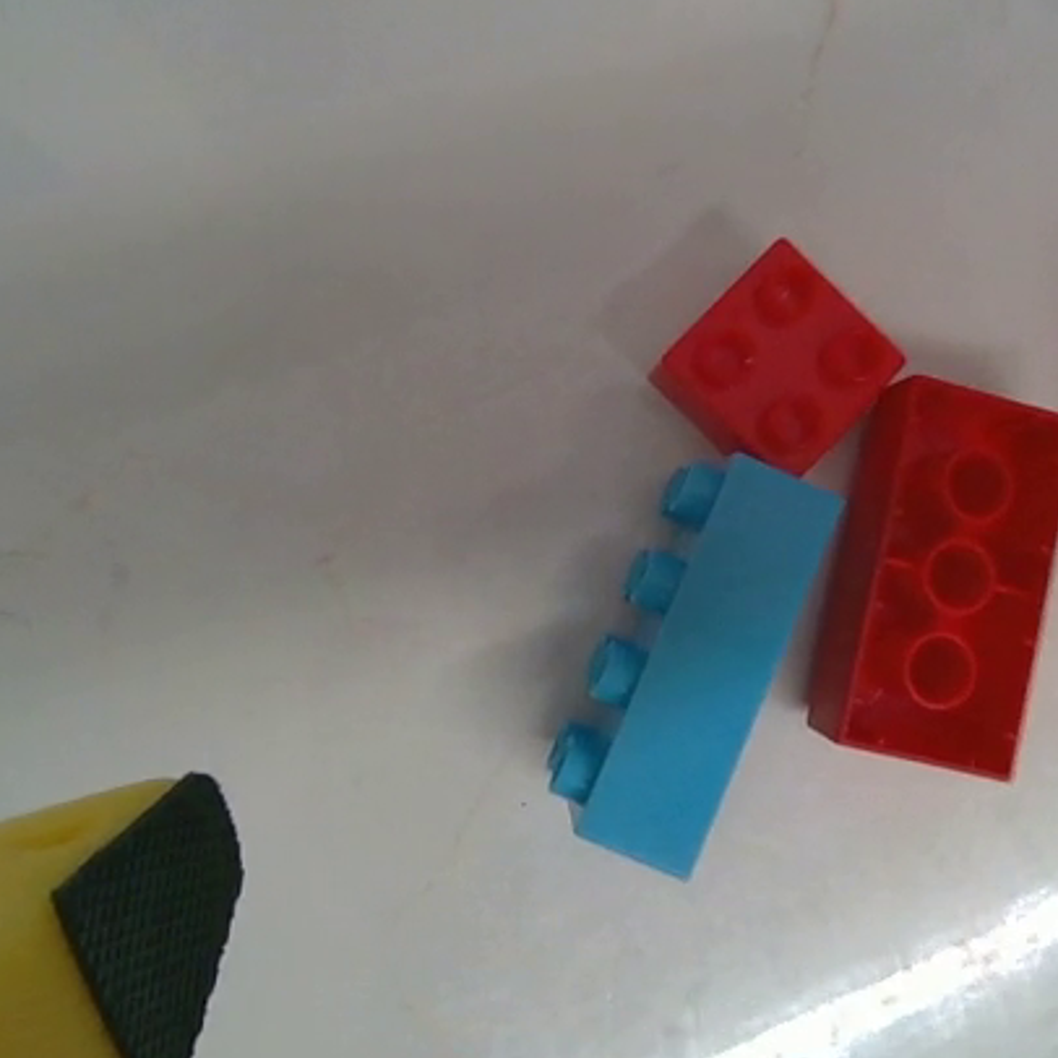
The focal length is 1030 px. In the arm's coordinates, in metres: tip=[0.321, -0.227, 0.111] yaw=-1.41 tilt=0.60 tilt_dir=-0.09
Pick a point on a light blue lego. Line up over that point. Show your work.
Light blue lego: pixel (702, 663)
Spot straight below the gripper: (612, 729)
Offset right in the image ≈ 0.014 m
Offset up in the image ≈ 0.010 m
Image right, in the arm's axes = (cos(yaw), sin(yaw)) = (cos(-1.41), sin(-1.41)) = (0.160, -0.987)
Image up, in the arm's axes = (-sin(yaw), cos(yaw)) = (0.987, 0.160)
Move = offset right × image right + offset up × image up = 0.014 × (0.160, -0.987) + 0.010 × (0.987, 0.160) = (0.012, -0.012) m
Goal = tip + move = (0.321, -0.227) + (0.012, -0.012) = (0.333, -0.239) m
Distance to move = √(0.012² + (-0.012)²) = 0.017 m
Lined up before moving (within 0.02 m)? 0.017 < 0.02, so yes
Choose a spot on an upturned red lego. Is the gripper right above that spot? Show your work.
Upturned red lego: pixel (949, 574)
Spot straight below the gripper: (612, 729)
Offset right in the image ≈ 0.058 m
Offset up in the image ≈ 0.023 m
Image right, in the arm's axes = (cos(yaw), sin(yaw)) = (cos(-1.41), sin(-1.41)) = (0.160, -0.987)
Image up, in the arm's axes = (-sin(yaw), cos(yaw)) = (0.987, 0.160)
Move = offset right × image right + offset up × image up = 0.058 × (0.160, -0.987) + 0.023 × (0.987, 0.160) = (0.032, -0.054) m
Goal = tip + move = (0.321, -0.227) + (0.032, -0.054) = (0.353, -0.281) m
Distance to move = √(0.032² + (-0.054)²) = 0.063 m
Lined up (within 0.02 m)? 0.063 ≥ 0.02, so no
